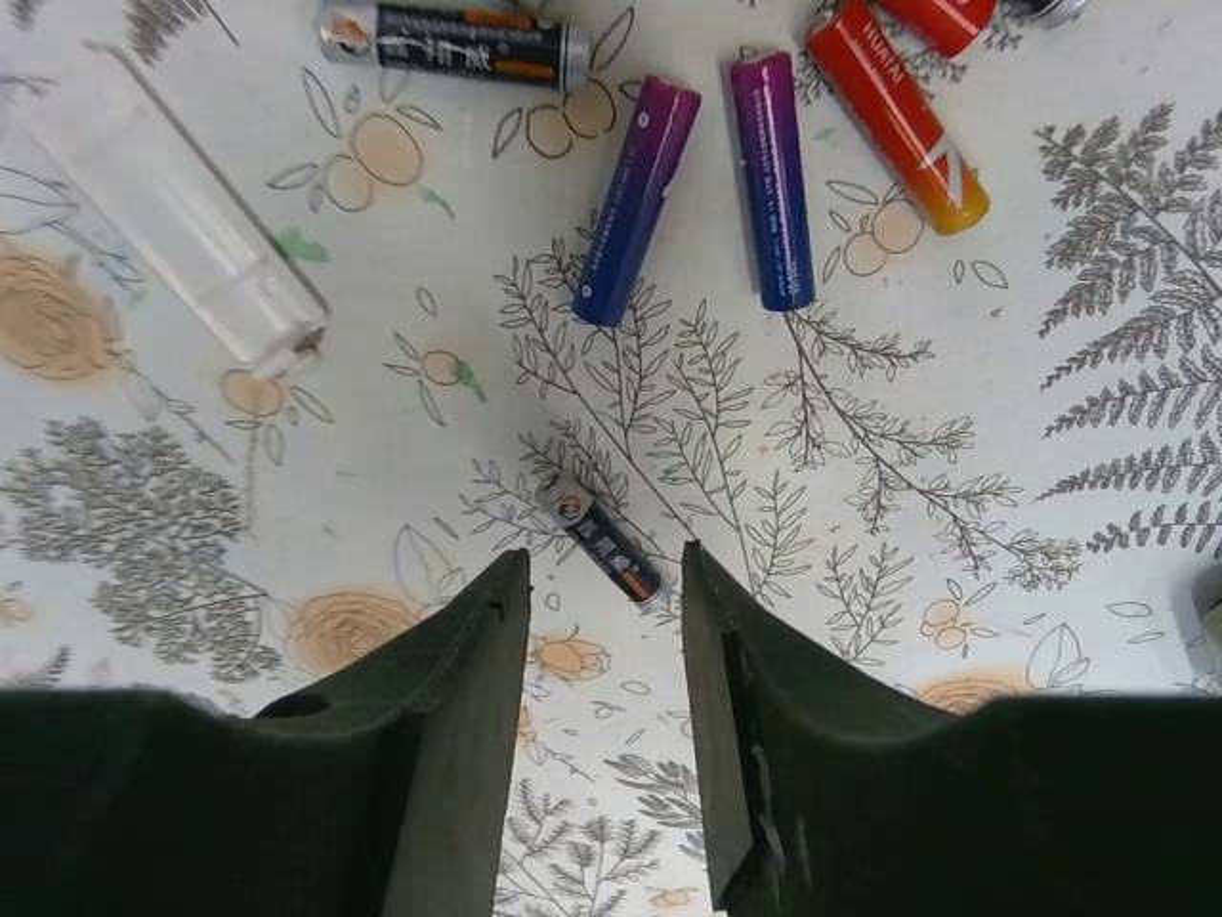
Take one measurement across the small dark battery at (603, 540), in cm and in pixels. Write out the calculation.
Actual span: about 4.0 cm
Edge pixels: (537, 474), (657, 594)
Span in pixels = sqrt((657 - 537)^2 + (594 - 474)^2) = 170 px
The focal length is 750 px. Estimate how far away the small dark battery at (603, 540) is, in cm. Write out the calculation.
Distance = focal length * actual span / span in pixels = 750 * 4.0 / 170 = 17.6 cm
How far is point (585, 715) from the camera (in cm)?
21.8
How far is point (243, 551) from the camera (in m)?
0.184
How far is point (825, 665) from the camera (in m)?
0.088
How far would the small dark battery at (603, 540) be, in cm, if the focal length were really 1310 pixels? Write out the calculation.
Distance = focal length * actual span / span in pixels = 1310 * 4.0 / 170 = 30.8 cm
